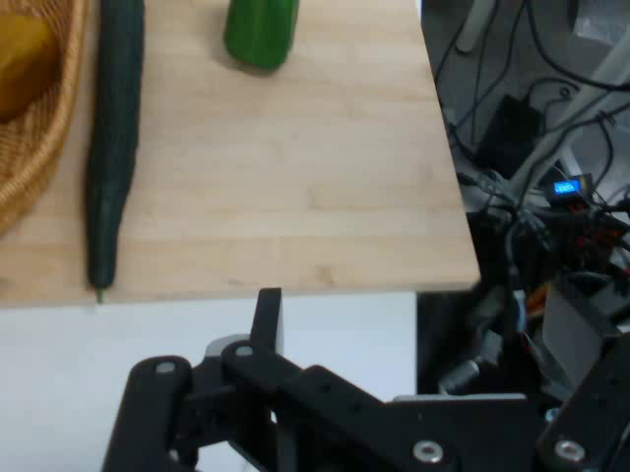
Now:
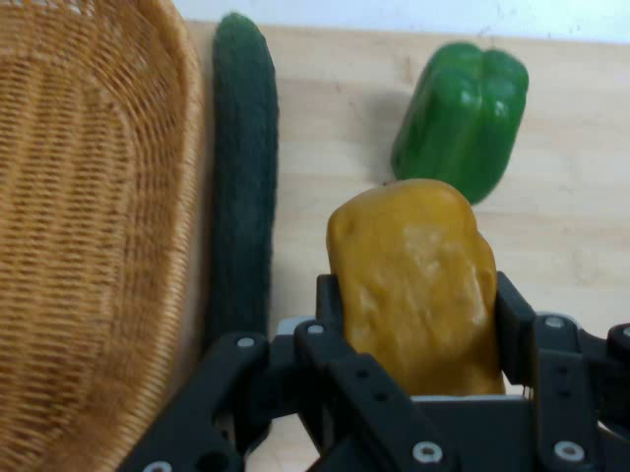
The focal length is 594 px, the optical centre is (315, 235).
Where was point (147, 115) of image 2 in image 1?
[52, 13]
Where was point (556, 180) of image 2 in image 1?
[338, 58]
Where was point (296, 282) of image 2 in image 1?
[159, 114]
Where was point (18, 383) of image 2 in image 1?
out of view
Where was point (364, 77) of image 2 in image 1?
out of view
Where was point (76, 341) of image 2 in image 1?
[6, 142]
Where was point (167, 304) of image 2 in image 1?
[63, 82]
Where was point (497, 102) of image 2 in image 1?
out of view
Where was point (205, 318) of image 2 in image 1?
[92, 120]
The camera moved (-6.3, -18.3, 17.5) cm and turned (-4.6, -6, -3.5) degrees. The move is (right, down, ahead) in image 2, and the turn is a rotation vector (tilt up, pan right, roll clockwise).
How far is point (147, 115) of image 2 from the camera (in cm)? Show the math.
Match in image 1: (52, 13)
Lens distortion: small
Corrected for the turn = (52, 13) rotated by (4.6, 6, 3.5) degrees = (131, -47)
Disparity in y = -47 − 115 = -162 px
Pixels from centre = -47 − 235 = -282 px
Depth = (focal length × move down − pixels from centre × move ahead) ÷ disparity = (594 × (-18.3) − (-282) × 17.5) ÷ (-162) = (-10870.2 − (-4935)) ÷ (-162) = -5935.2 ÷ (-162) = 36.6 cm
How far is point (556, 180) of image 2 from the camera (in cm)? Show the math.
Match in image 1: (338, 58)
Lens distortion: small
Corrected for the turn = (338, 58) rotated by (4.6, 6, 3.5) degrees = (415, 6)
Disparity in y = 6 − 180 = -174 px
Pixels from centre = 6 − 235 = -229 px
Depth = (focal length × move down − pixels from centre × move ahead) ÷ disparity = (594 × (-18.3) − (-229) × 17.5) ÷ (-174) = (-10870.2 − (-4007.5)) ÷ (-174) = -6862.7 ÷ (-174) = 39.4 cm
